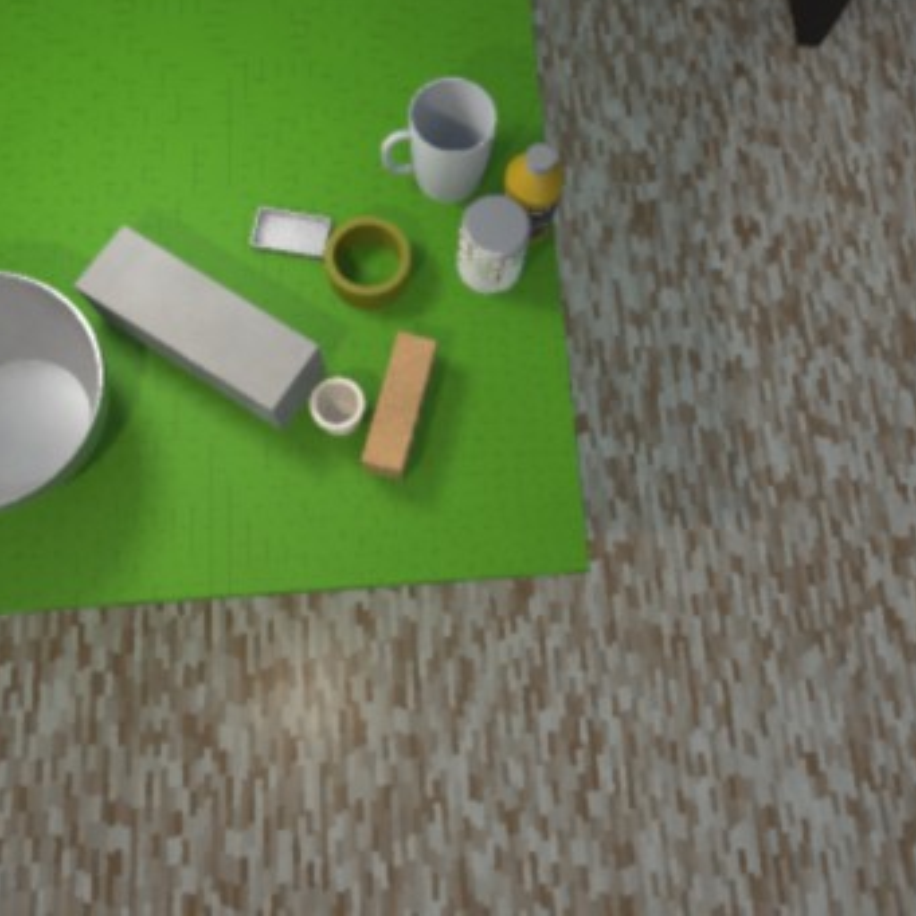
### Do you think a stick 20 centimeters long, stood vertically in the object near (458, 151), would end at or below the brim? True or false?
false

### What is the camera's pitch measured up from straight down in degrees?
13

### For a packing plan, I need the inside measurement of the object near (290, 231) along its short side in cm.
5

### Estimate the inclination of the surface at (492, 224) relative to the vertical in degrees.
90

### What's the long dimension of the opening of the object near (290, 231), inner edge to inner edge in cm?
8

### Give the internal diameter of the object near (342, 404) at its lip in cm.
5

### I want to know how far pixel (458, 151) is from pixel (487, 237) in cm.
20

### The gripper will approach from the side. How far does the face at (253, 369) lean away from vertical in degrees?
90

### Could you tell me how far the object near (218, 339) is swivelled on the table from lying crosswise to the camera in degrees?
32

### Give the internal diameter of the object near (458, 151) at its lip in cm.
9

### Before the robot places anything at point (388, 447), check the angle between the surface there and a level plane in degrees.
1

